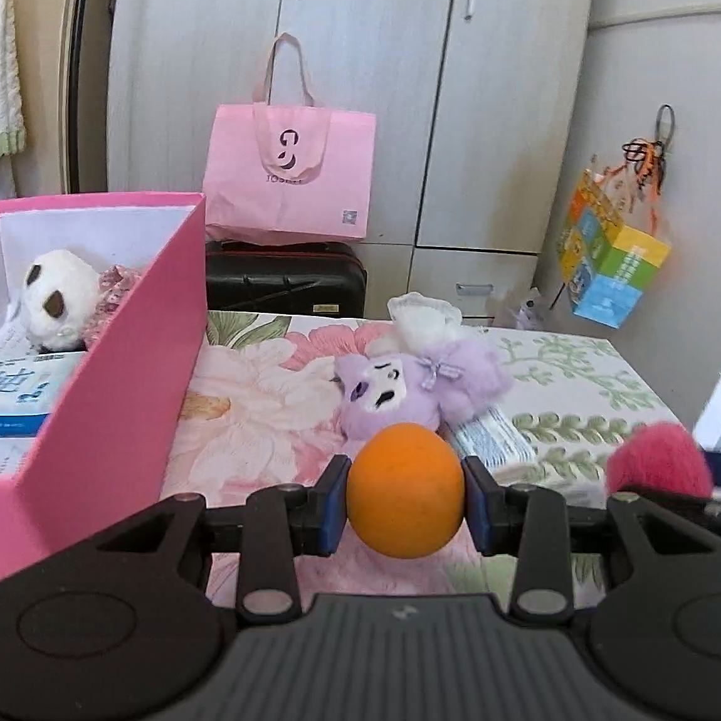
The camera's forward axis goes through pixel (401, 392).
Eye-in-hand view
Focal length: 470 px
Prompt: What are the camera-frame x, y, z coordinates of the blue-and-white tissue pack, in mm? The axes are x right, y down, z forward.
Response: -233, 21, 214

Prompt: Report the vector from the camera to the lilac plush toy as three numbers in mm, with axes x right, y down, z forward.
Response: 29, 13, 262

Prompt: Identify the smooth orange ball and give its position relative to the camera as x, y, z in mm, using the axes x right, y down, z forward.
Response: 1, 34, 129

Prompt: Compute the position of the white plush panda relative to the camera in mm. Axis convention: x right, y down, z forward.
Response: -235, -46, 259

